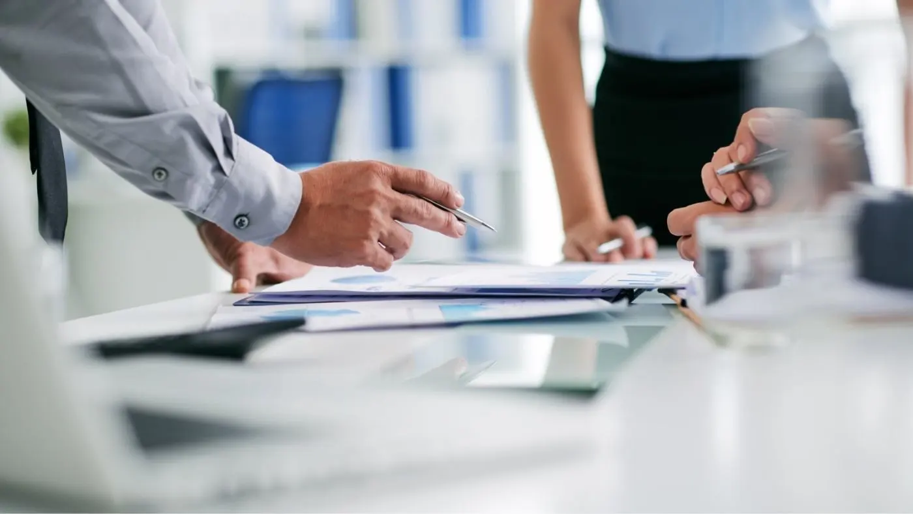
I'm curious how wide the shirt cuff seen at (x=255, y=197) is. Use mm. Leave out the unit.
88
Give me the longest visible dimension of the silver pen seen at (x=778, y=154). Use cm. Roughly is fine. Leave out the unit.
13
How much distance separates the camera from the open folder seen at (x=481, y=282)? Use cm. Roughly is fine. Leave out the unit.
123
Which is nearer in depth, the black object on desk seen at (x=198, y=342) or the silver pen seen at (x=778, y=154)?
black object on desk
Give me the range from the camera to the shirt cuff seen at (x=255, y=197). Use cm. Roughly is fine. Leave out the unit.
126
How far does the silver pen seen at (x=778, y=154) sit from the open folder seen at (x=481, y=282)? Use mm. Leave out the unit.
302
